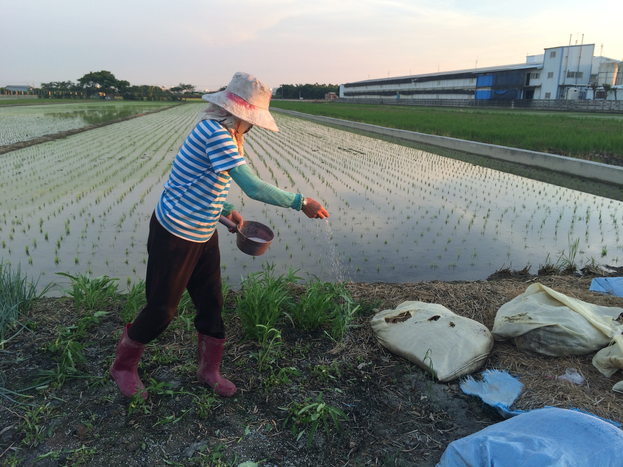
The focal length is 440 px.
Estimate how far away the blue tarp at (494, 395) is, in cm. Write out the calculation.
Edge pixels: (468, 375), (526, 411)
Actual size ≈ 33.4 cm
Size in pixels = √((526 - 468)² + (411 - 375)²) = 68 px
Depth = focal length · actual size / size in pixels = 440 · 33.4 / 68 = 216.1 cm
